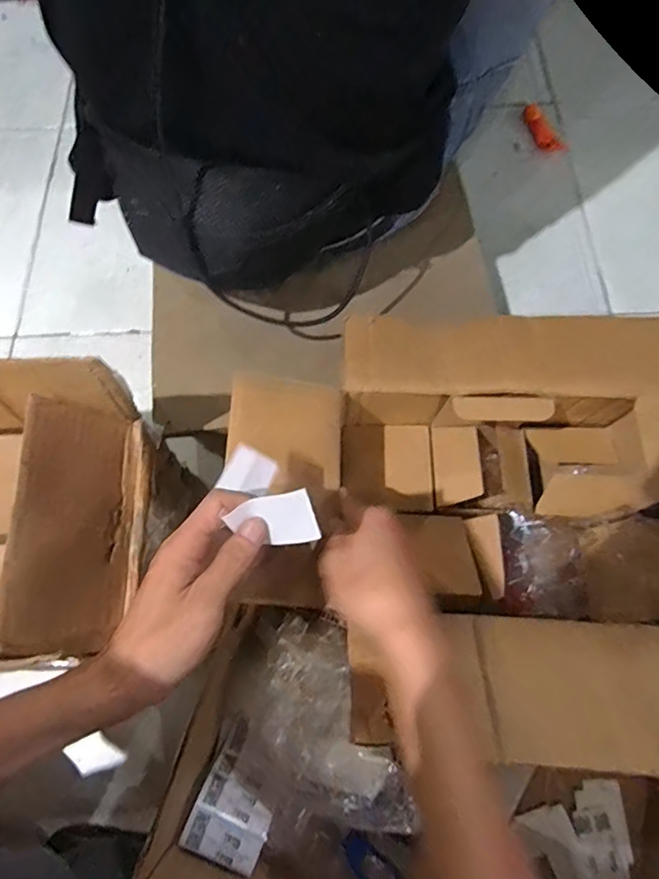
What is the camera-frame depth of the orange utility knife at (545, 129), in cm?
78.4
